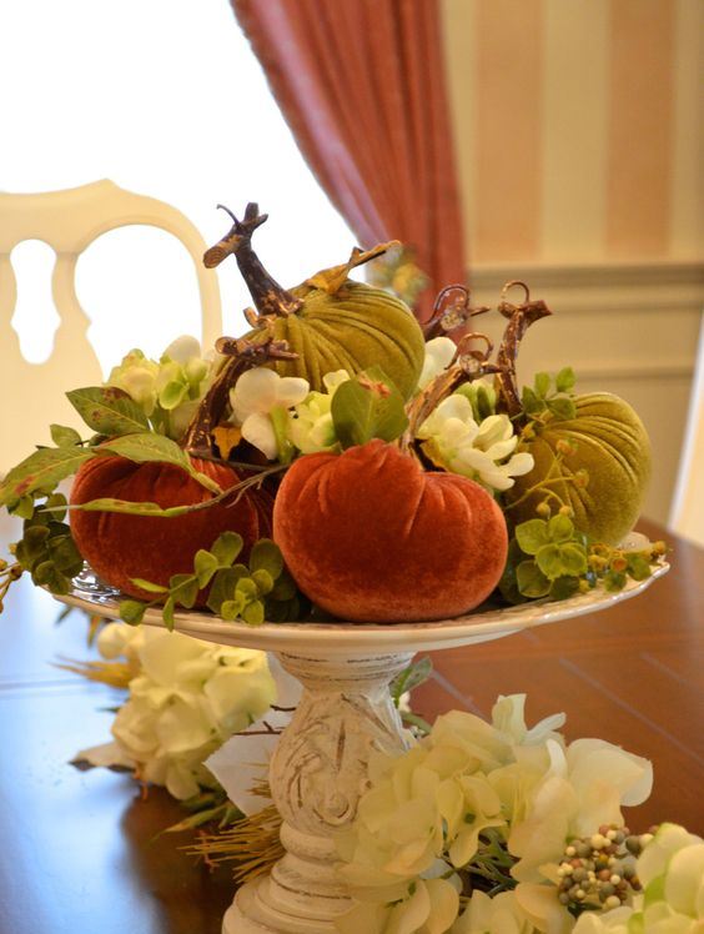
What is the true length of the scalloped plate rim, not its size in pixels? A rough figure will do. 11 inches
Width of the small orange velvet pumpkin at (388, 535) please. A rough figure will do. 4 inches
What's the floral arrangement at (175, 706)'s width? A rough figure will do. 5 inches
Estimate depth: the floral arrangement at (175, 706). A rough figure will do. 50 inches
